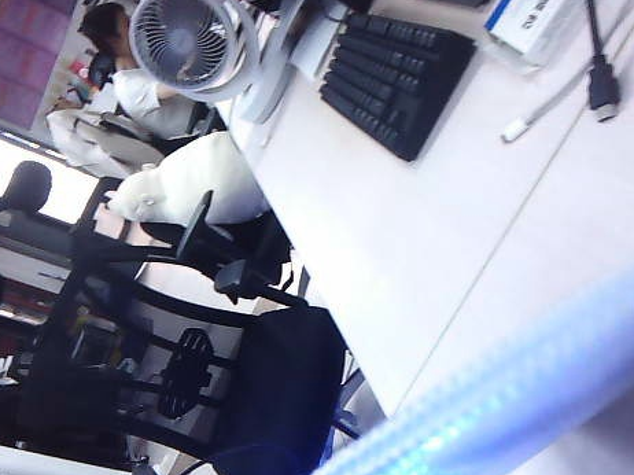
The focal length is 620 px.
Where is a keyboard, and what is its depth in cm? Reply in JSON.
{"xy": [393, 69], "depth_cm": 71.9}
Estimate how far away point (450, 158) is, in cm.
60.8
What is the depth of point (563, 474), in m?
0.372
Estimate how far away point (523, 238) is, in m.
0.474
